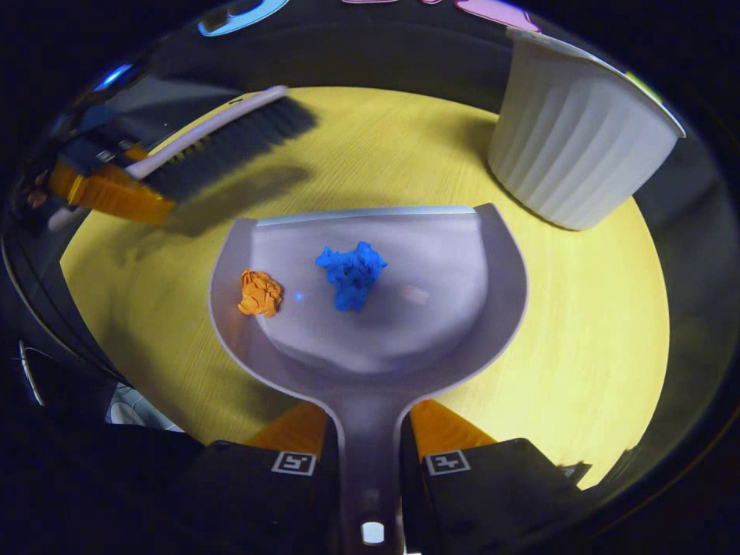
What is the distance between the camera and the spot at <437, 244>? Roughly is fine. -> 7 in
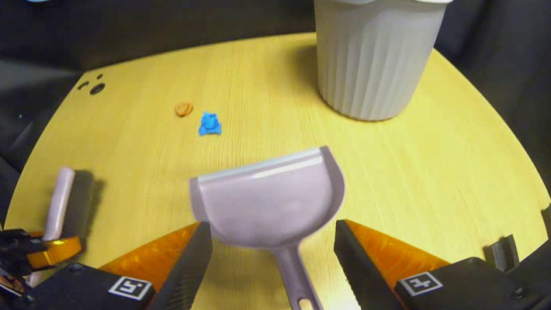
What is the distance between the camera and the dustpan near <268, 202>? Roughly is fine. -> 13 in
